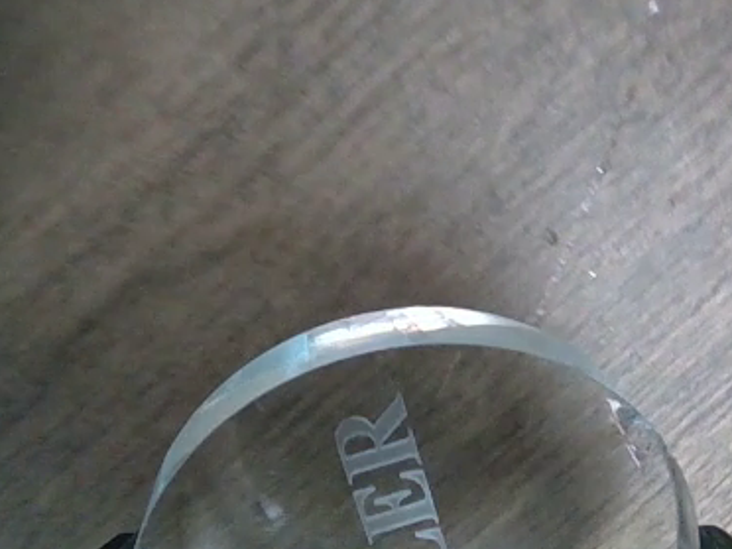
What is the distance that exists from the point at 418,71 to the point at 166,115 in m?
0.031

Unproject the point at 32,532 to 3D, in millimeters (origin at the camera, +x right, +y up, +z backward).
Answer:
(-45, -35, -105)

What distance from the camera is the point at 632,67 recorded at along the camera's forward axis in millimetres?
98

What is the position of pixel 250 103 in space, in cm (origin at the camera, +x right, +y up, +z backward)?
(-1.4, 2.1, -9.6)

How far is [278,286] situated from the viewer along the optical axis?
0.101 metres

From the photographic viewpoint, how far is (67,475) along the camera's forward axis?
104mm

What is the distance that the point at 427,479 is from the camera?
107 millimetres

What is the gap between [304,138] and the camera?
97mm

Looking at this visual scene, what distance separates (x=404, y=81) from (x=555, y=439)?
0.053 metres

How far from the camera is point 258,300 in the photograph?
101 mm

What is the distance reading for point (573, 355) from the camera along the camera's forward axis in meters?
0.101

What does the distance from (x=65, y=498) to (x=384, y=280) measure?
2.04 inches

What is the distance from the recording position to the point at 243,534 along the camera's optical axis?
10.6 centimetres

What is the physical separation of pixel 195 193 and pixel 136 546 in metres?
0.042

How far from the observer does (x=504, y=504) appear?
0.109 m

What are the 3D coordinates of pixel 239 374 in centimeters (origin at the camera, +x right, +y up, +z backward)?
(-1.6, -1.3, -10.0)
